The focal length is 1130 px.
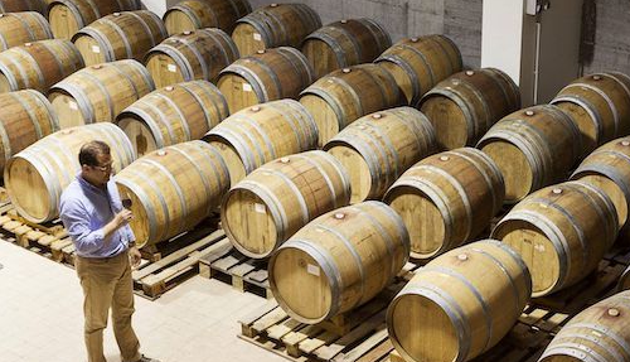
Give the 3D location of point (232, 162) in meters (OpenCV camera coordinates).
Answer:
(-0.78, -0.18, 10.68)

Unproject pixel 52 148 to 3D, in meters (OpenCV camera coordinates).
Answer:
(-2.43, -0.30, 10.60)

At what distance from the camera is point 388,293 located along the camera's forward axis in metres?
9.44

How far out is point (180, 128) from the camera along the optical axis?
11.3m

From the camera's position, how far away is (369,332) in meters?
9.00

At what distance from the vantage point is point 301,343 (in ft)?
29.1

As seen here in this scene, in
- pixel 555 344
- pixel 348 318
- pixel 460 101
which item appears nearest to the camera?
pixel 555 344

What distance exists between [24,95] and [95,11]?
3.48 meters

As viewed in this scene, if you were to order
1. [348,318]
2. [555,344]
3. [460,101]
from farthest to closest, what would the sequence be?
[460,101], [348,318], [555,344]

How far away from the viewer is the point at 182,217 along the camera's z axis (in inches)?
401

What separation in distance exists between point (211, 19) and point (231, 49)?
1.14 m

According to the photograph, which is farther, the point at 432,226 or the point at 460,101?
the point at 460,101

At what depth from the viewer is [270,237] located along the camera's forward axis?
956 centimetres

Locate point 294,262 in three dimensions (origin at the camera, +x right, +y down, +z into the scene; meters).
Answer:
(-0.16, 0.63, 8.69)

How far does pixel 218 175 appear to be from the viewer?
10411mm

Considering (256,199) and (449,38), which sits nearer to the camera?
(256,199)

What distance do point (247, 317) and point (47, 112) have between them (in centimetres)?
369

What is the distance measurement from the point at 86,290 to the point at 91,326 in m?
0.30

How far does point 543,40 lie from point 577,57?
78cm

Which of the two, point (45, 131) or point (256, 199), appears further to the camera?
point (45, 131)

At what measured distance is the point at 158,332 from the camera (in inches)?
369

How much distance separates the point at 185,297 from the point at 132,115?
2.26 meters

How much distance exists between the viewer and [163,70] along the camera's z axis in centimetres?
1328
